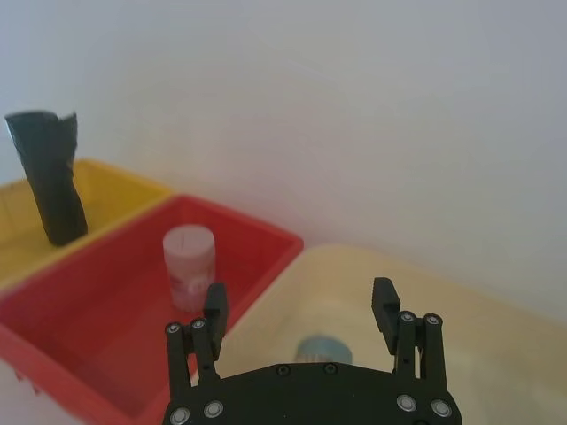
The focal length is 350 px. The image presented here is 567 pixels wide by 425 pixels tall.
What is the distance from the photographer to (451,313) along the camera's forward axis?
11.75 inches

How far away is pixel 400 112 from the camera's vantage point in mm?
311

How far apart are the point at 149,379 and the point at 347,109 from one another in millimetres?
303

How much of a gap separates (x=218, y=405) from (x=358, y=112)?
295 mm

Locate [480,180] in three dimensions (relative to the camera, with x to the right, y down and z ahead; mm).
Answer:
(172, -28, 299)

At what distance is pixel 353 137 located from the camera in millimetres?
351

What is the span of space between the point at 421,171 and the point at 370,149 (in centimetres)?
5.3

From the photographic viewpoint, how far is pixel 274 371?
0.111 metres

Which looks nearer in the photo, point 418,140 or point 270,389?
point 270,389

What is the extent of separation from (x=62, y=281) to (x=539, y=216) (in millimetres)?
419

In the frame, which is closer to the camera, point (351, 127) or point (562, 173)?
point (562, 173)

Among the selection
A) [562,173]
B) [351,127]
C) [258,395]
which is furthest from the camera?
[351,127]

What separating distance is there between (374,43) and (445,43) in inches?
2.24

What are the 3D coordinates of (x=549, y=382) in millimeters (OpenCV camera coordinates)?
(211, 133, 271)

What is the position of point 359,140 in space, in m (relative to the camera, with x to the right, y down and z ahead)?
(0.079, -0.073, 0.350)

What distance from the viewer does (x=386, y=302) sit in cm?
15.4

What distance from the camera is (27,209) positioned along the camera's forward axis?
447 mm

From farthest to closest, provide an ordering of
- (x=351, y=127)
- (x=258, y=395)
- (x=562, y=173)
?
(x=351, y=127) > (x=562, y=173) > (x=258, y=395)

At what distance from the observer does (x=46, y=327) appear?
1.029 ft

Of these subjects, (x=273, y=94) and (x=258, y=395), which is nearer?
(x=258, y=395)

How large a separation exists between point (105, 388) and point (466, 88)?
1.236 ft

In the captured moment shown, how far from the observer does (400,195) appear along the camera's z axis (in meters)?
0.353

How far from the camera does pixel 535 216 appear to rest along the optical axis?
0.286 metres
